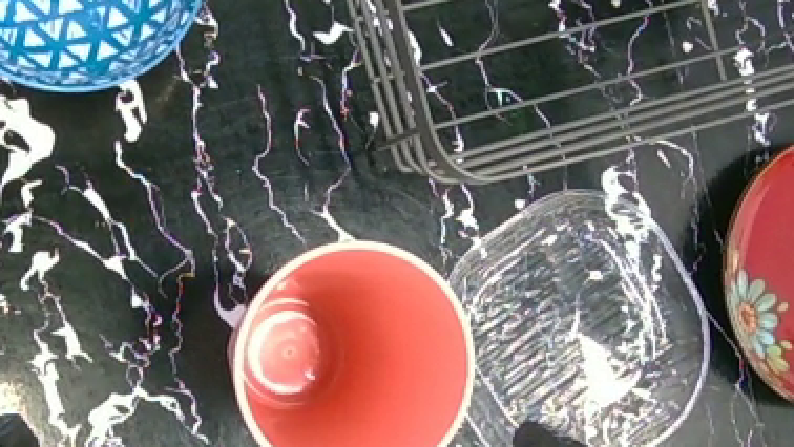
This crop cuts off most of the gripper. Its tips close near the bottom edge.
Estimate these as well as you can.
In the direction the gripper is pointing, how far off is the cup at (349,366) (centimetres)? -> The approach-axis offset between the TCP and the cup at (349,366) is 16.3 cm.
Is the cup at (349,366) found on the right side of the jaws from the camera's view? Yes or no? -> yes
